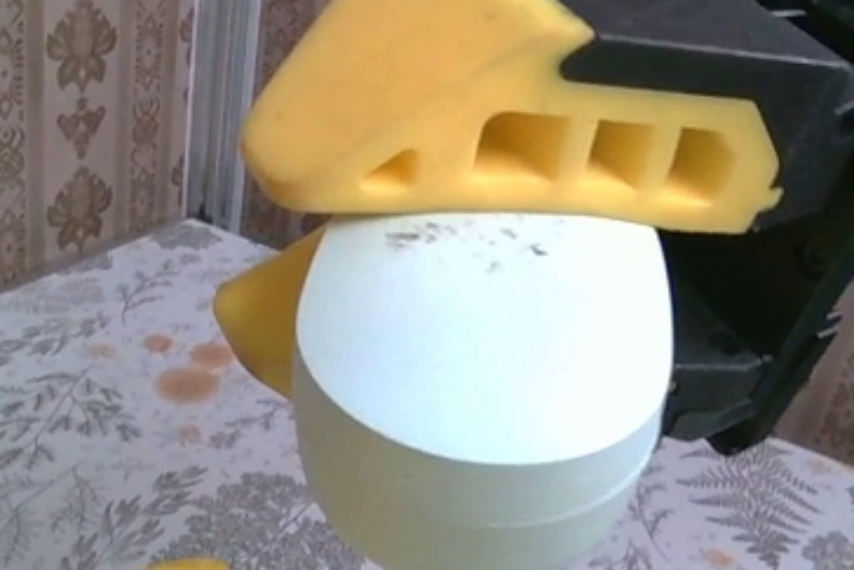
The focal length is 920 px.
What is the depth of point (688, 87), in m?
0.102
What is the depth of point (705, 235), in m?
0.155
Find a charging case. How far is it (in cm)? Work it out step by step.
Pixel: (482, 402)
Edge pixels: (292, 403), (662, 403)
Apparent span = 662 − 292 = 370 px
Real span ≈ 3.7 cm
Distance = focal length × real span / apparent span = 920 × 3.7 / 370 = 9.2 cm
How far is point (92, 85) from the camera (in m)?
0.720
